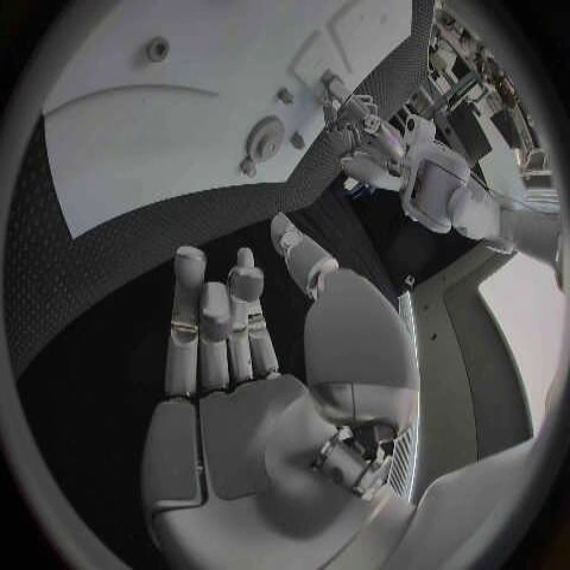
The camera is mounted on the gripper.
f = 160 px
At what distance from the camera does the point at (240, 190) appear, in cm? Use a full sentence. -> The distance from the camera to the point at (240, 190) is 26.6cm.
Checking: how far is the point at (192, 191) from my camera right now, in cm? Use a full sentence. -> The depth of the point at (192, 191) is 17.9cm.
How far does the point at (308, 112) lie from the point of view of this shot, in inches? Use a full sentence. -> The point at (308, 112) is at a depth of 7.7in.
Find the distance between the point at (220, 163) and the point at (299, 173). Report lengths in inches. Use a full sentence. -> The point at (220, 163) and the point at (299, 173) are 10.1in apart.
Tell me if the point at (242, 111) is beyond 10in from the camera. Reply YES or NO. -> NO
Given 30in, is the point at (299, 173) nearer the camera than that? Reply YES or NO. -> YES
